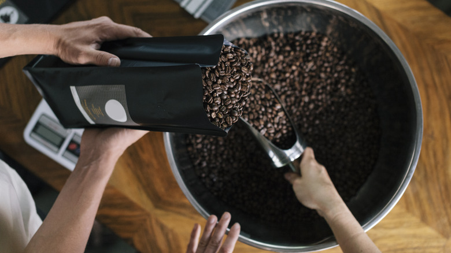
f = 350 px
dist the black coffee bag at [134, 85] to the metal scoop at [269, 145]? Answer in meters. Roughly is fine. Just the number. 0.28
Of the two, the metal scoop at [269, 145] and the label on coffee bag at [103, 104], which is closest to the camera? label on coffee bag
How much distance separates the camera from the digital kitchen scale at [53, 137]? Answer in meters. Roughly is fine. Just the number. 0.76
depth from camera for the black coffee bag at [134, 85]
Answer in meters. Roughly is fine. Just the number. 0.50
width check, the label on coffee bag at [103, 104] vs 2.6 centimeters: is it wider yes
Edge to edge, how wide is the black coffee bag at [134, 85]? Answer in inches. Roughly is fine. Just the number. 5
